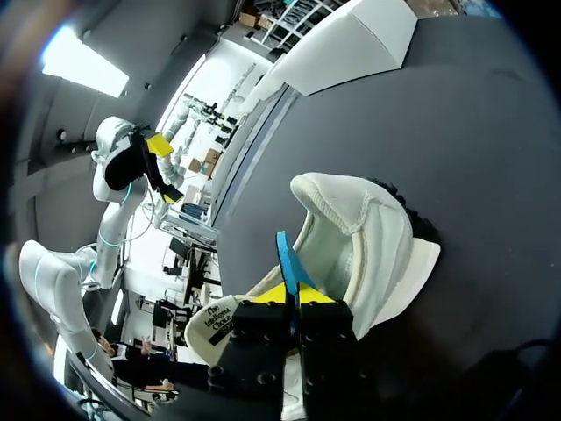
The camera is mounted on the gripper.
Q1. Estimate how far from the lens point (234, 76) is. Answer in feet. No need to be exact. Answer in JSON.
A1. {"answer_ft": 11}

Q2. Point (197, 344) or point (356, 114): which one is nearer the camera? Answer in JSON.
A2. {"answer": "point (197, 344)"}

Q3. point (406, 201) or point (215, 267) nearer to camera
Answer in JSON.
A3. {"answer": "point (406, 201)"}

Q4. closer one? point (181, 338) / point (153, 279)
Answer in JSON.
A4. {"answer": "point (181, 338)"}

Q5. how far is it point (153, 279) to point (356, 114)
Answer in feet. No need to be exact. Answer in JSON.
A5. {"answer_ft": 20}

